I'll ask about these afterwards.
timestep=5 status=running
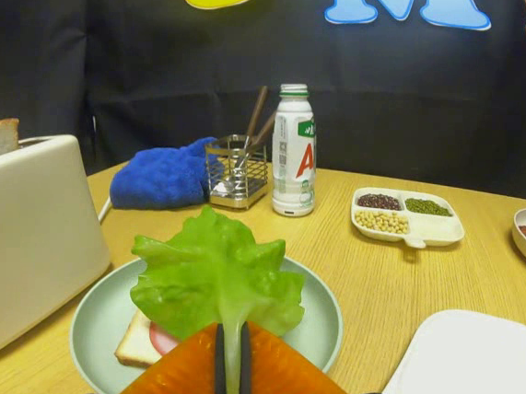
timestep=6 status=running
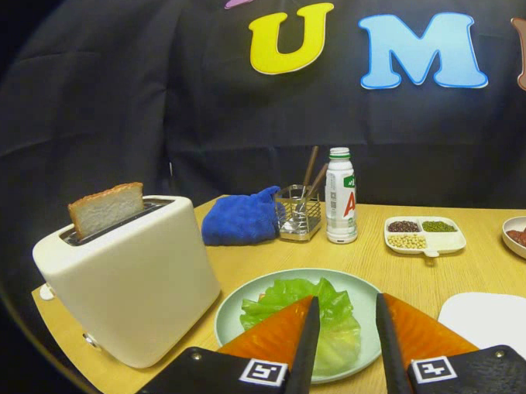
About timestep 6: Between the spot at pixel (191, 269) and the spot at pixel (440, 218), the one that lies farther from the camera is the spot at pixel (440, 218).
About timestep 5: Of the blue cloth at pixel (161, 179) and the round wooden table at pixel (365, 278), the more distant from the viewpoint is the blue cloth.
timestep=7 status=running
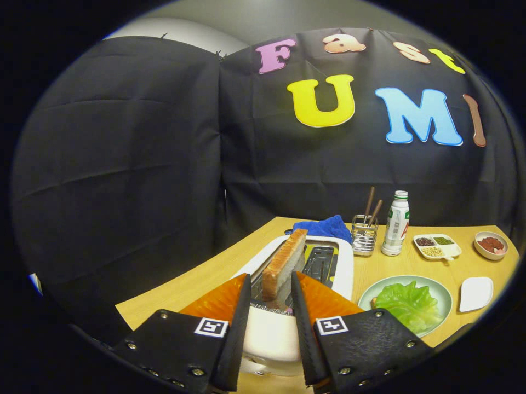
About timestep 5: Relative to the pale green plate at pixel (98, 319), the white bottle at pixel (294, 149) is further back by 194 millimetres.
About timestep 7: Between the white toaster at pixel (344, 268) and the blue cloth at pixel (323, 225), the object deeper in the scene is the blue cloth.
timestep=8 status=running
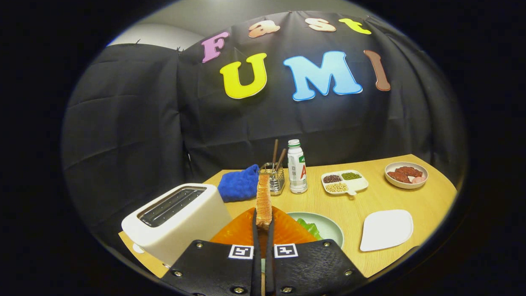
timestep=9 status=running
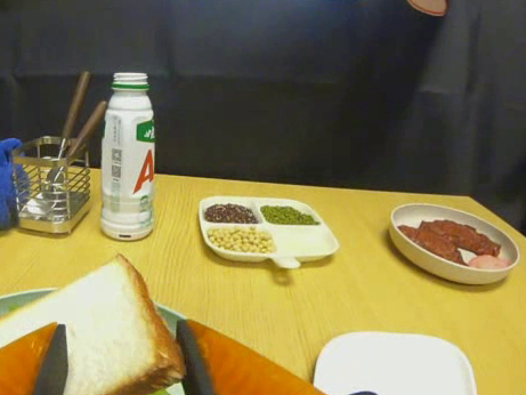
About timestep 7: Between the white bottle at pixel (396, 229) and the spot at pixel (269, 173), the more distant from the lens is the spot at pixel (269, 173).
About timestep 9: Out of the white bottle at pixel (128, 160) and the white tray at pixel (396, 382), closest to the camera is the white tray.
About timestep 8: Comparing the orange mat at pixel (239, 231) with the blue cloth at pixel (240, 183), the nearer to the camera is the orange mat.
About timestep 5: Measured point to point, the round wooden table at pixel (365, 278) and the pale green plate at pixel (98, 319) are 262 millimetres apart.
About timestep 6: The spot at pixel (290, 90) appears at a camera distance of 724 millimetres.
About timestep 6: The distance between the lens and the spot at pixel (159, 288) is 250 millimetres.
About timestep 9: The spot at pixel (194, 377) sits 103 millimetres from the camera.
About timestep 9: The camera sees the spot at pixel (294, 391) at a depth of 96 millimetres.
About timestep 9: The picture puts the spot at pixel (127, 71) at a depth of 573 millimetres.
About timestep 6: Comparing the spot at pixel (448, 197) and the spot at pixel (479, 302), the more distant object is the spot at pixel (448, 197).
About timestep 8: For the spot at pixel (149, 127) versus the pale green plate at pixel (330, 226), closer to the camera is the pale green plate at pixel (330, 226).
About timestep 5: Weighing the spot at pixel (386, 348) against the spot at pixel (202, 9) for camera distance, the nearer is the spot at pixel (386, 348).
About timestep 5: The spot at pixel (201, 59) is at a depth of 689 millimetres.
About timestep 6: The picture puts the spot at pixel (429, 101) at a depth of 520 millimetres.
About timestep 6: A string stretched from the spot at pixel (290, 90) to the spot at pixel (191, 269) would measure 658 millimetres.
